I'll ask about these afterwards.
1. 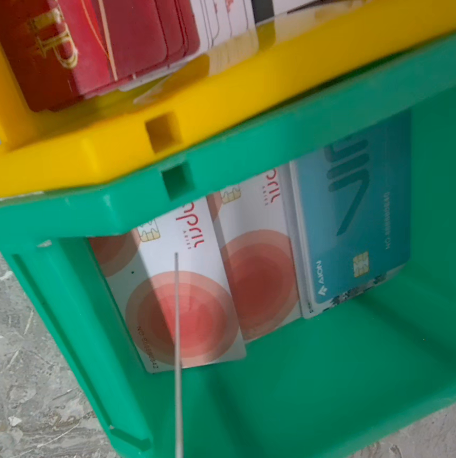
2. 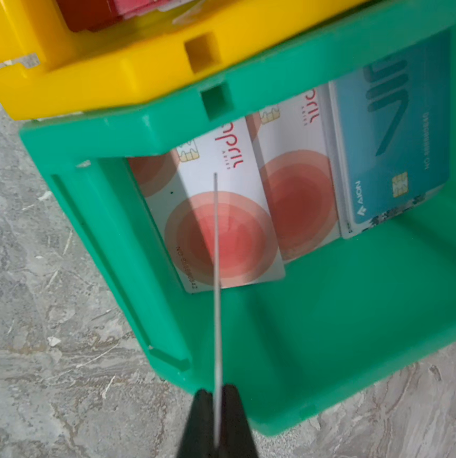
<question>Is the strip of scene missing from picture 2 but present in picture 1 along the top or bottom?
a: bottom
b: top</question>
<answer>b</answer>
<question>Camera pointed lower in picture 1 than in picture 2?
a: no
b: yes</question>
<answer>a</answer>
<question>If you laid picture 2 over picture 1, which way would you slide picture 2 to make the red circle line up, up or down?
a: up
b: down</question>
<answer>b</answer>
